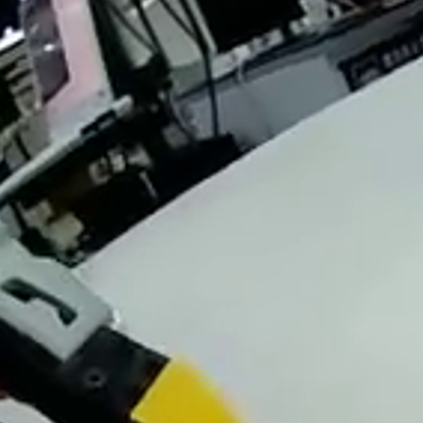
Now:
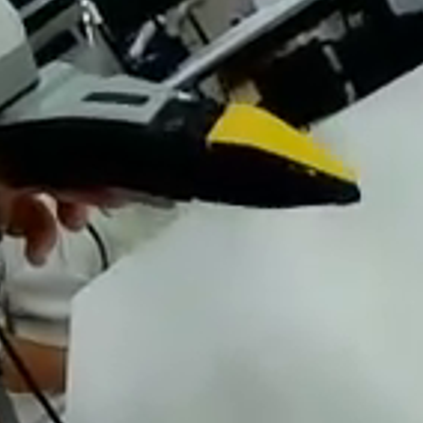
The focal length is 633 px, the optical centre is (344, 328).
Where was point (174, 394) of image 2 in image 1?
out of view
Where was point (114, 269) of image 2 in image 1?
out of view
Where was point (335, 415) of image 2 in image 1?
out of view
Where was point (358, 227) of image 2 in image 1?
hidden
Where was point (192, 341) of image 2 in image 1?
out of view
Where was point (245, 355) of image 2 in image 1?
out of view
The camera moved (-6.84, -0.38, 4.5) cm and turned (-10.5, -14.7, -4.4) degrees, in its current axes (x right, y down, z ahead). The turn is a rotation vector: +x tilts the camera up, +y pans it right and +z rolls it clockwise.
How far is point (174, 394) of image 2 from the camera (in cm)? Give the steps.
Same point in image 1: out of view, so can't triangulate
Depth by eye ≈ 29.5 cm
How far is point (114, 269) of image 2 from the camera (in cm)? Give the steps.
Same point in image 1: out of view, so can't triangulate
Depth by eye ≈ 52.8 cm
